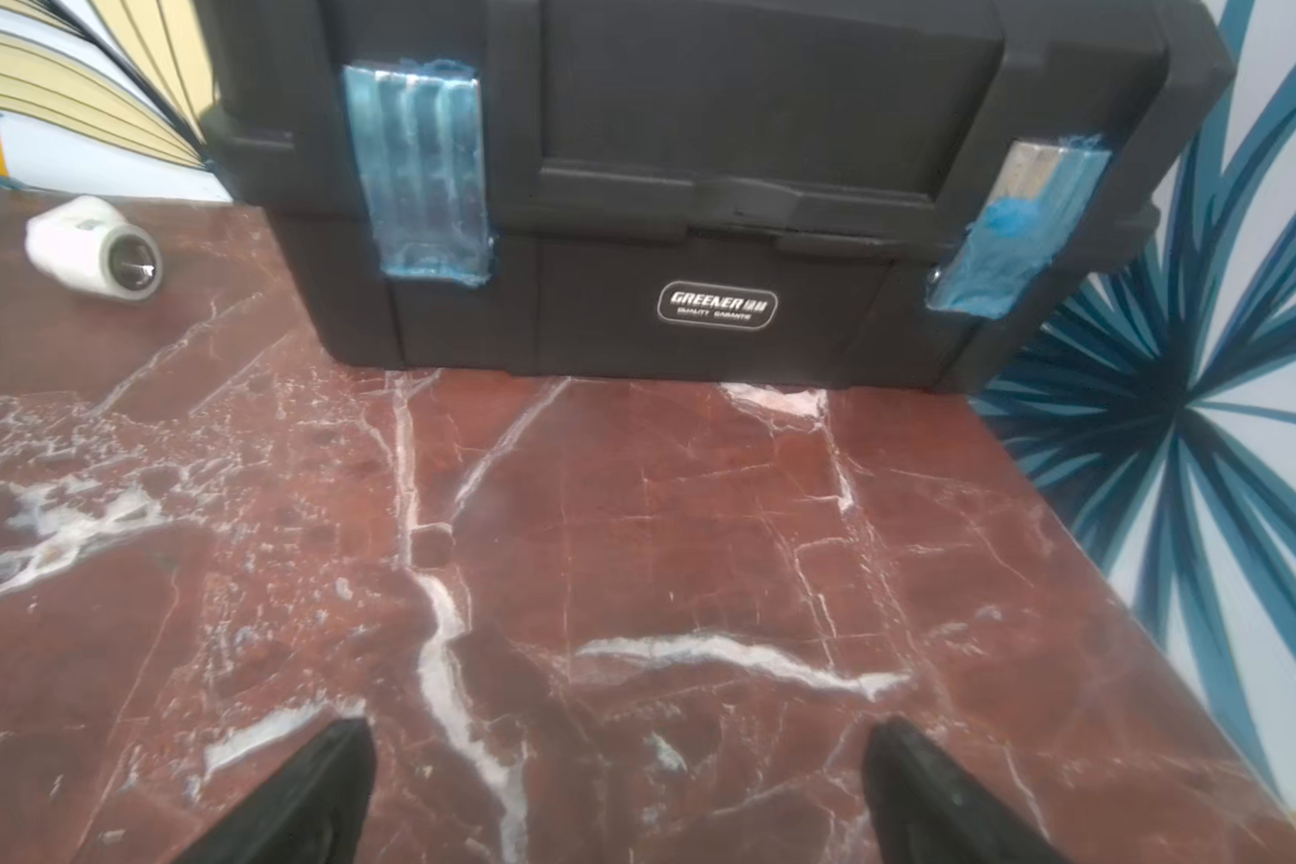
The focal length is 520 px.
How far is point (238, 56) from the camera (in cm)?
17.9
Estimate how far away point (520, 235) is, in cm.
22.4
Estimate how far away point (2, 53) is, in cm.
33.2
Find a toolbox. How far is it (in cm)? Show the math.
Location: (689, 189)
Endpoints: (230, 191), (1153, 191)
Size in the image = 1153 − 230 = 923 px
Physical size ≈ 38.4 cm
Distance = focal length × physical size / size in the image = 520 × 38.4 / 923 = 21.6 cm
